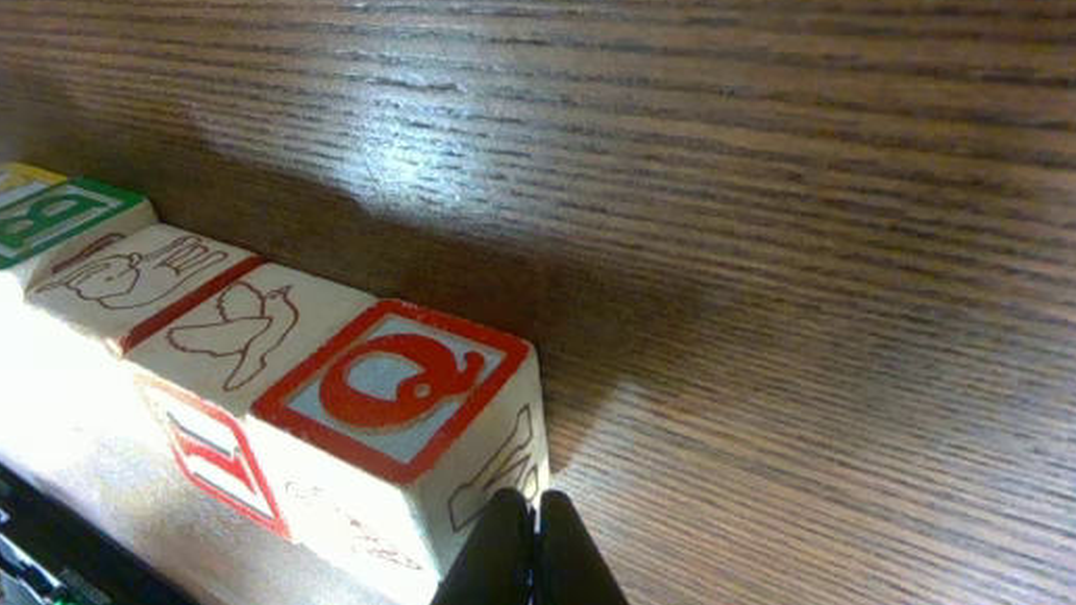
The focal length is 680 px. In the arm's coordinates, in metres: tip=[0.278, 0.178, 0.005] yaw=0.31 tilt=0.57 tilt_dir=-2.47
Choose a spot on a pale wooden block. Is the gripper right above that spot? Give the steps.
Pale wooden block: pixel (397, 426)
Going straight down, the gripper lands at: (579, 449)
Error right in the picture ~ -0.015 m
Error up in the picture ~ 0.018 m
Picture right, in the arm's axes = (cos(yaw), sin(yaw)) = (cos(0.31), sin(0.31)) = (0.952, 0.305)
Picture up, in the arm's axes = (-sin(yaw), cos(yaw)) = (-0.305, 0.952)
Move = error right * picture right + error up * picture up = -0.015 * (0.952, 0.305) + 0.018 * (-0.305, 0.952) = (-0.020, 0.013) m
Target = tip + move = (0.278, 0.178) + (-0.020, 0.013) = (0.258, 0.191) m
Distance to move = sqrt((-0.020)**2 + 0.013**2) = 0.024 m
Lined up (within 0.02 m)? 0.024 >= 0.02, so no
